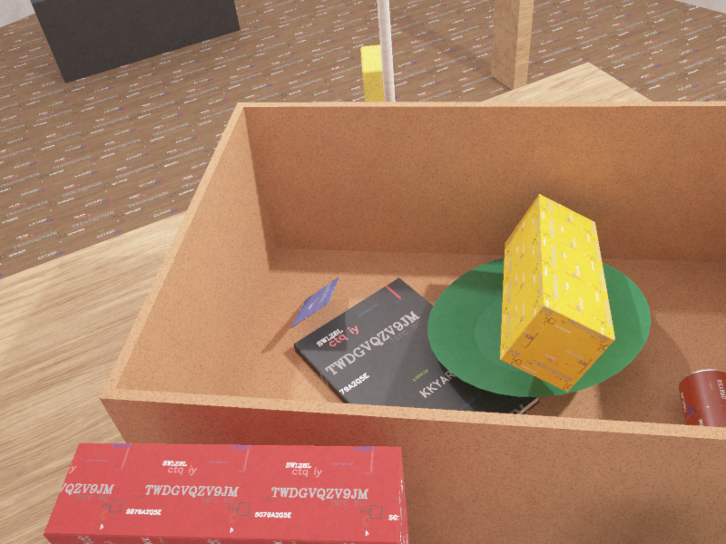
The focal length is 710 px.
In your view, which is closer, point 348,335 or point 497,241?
point 348,335

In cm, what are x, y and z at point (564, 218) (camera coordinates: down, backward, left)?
(-5.8, -76.6, -21.6)

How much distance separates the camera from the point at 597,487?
519 mm

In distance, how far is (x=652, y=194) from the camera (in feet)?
2.634

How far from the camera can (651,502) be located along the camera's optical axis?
0.524 m

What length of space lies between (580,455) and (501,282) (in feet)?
1.213

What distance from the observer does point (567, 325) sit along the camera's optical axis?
619 millimetres

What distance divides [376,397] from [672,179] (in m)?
0.404

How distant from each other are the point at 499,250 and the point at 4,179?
2.328 metres

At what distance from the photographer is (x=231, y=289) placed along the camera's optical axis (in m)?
0.775

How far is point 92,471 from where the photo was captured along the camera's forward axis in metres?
0.414

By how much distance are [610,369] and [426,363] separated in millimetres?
191

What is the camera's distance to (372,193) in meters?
0.856

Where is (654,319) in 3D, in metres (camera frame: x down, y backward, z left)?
(0.054, -0.806, -0.330)

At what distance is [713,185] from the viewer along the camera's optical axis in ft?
2.571

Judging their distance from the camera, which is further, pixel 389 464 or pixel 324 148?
pixel 324 148
